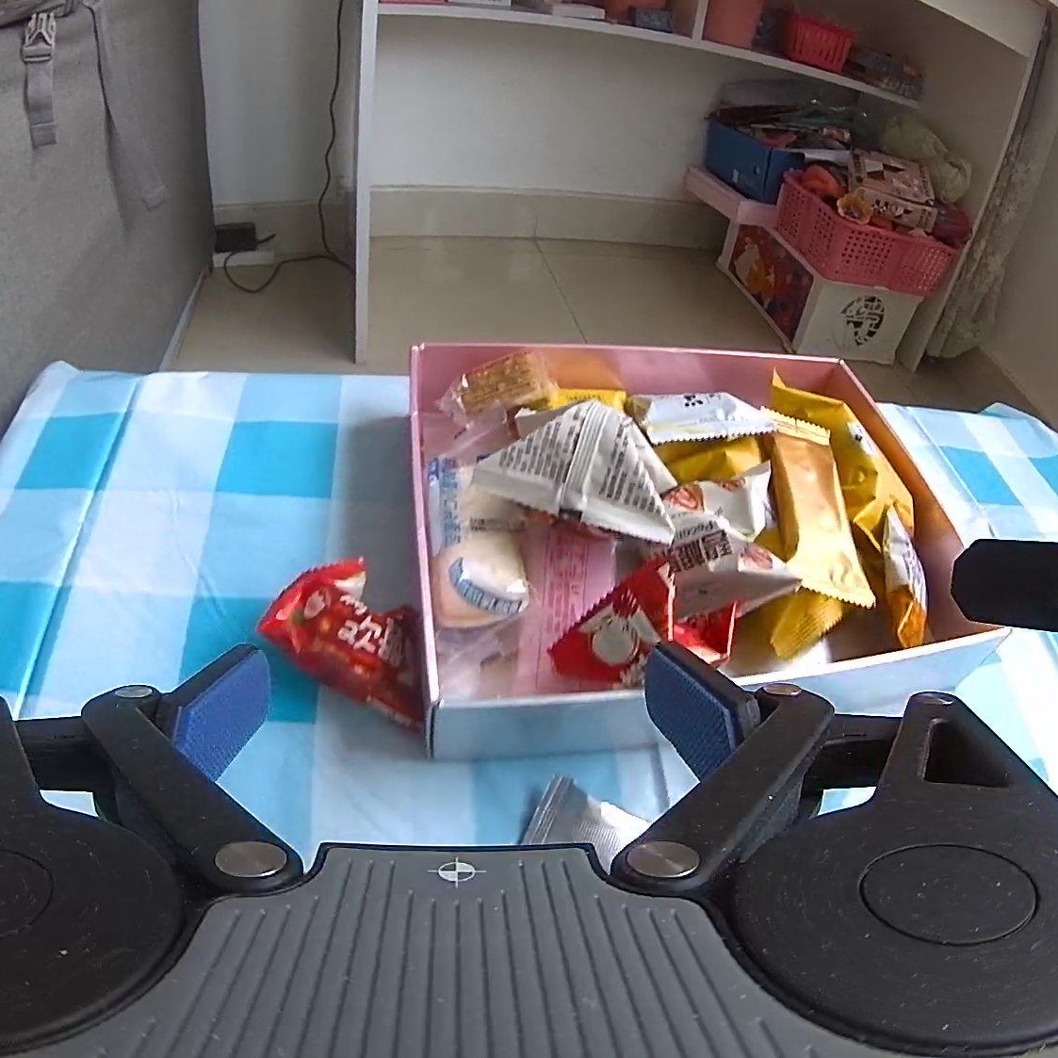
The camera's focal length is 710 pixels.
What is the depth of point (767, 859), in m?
0.057
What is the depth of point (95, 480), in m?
0.315
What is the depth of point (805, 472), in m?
0.285
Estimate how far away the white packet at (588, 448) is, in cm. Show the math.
Real size ≈ 4.4 cm
Opposite edges: (570, 512), (602, 404)
Apparent size = √((602 - 570)² + (512 - 404)²) = 113 px
Distance from the camera = focal length · real size / apparent size = 710 · 4.4 / 113 = 27.6 cm
